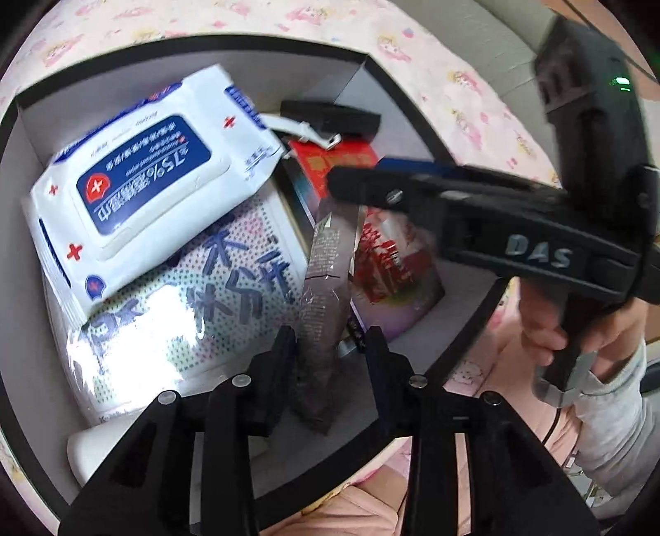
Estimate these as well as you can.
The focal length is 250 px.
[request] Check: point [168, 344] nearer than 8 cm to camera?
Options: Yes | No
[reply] No
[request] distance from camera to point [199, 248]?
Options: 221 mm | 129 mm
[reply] 129 mm
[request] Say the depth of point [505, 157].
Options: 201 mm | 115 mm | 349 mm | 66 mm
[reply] 349 mm
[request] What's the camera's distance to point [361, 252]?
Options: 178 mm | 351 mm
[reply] 178 mm
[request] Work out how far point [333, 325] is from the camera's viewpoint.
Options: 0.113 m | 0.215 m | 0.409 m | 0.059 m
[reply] 0.113 m
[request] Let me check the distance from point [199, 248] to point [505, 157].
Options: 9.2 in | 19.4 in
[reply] 19.4 in
